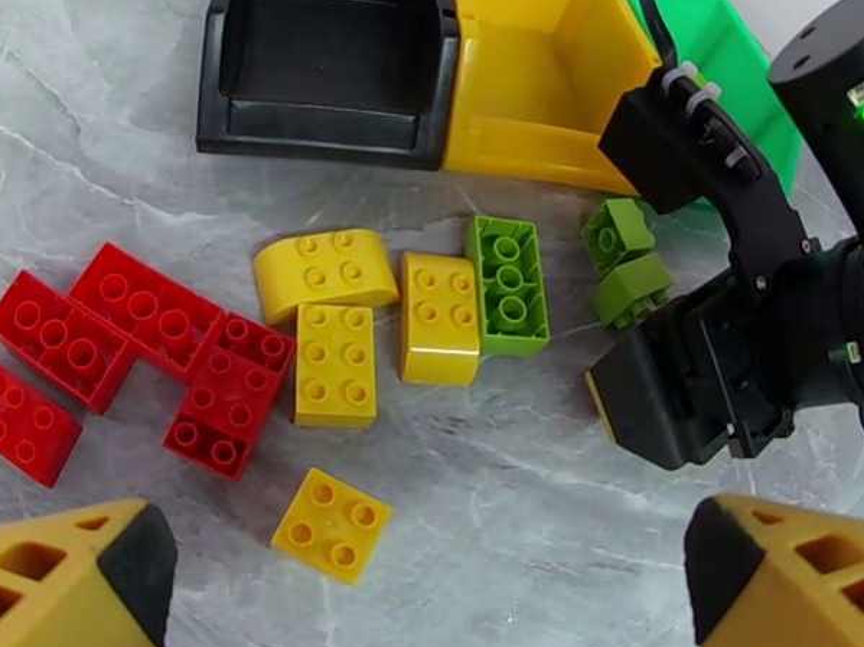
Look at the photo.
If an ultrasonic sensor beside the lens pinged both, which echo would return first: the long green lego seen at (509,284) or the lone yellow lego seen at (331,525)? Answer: the lone yellow lego
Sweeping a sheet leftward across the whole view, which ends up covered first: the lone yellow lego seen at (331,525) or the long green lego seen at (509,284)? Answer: the long green lego
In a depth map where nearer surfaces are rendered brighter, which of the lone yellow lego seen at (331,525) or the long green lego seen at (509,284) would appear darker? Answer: the long green lego
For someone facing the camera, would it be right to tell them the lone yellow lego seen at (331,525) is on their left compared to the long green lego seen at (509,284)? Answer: no
